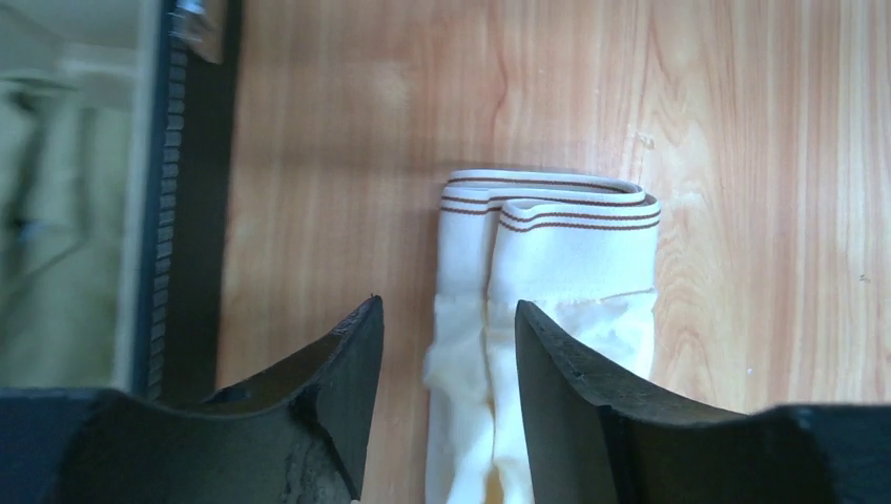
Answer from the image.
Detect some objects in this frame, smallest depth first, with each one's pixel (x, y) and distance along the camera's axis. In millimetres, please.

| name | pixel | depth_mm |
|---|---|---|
| green cloth | [64, 160] | 123 |
| white sock | [505, 237] | 148 |

